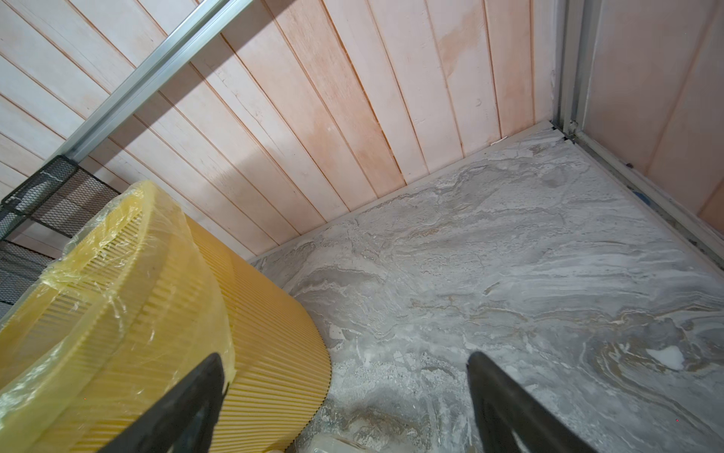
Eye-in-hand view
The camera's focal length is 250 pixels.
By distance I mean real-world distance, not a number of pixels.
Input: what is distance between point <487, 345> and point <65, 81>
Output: 70.1 cm
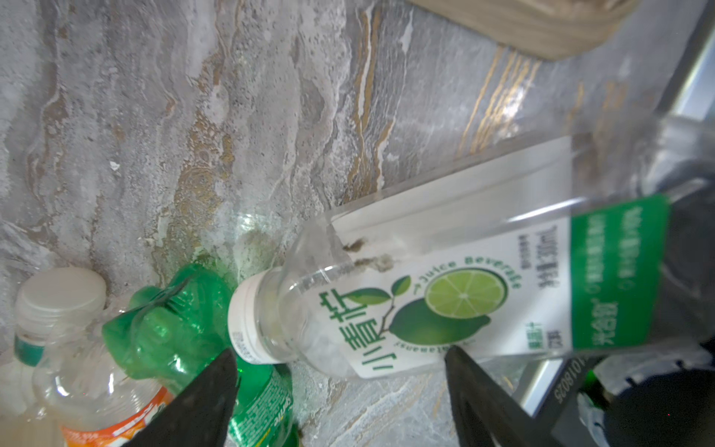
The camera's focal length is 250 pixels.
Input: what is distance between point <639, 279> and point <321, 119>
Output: 12.3 cm
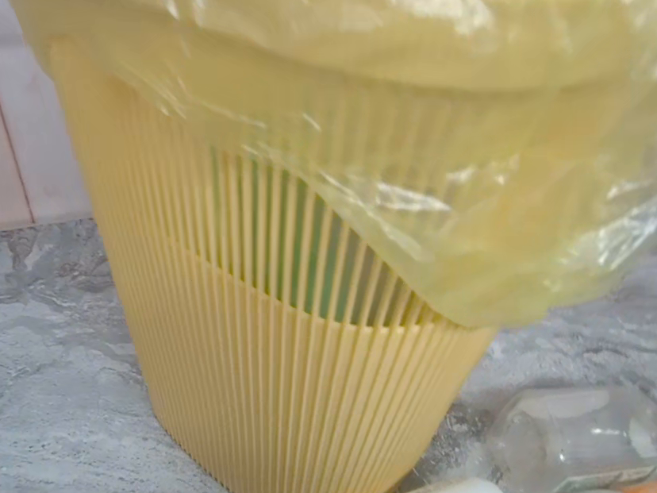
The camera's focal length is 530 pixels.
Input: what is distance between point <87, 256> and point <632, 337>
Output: 49.8 cm
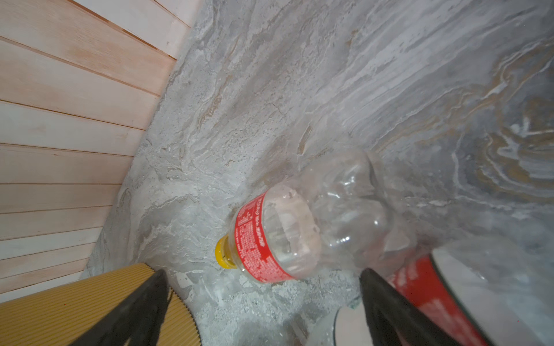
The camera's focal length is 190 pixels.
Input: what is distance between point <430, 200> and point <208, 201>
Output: 21.2 cm
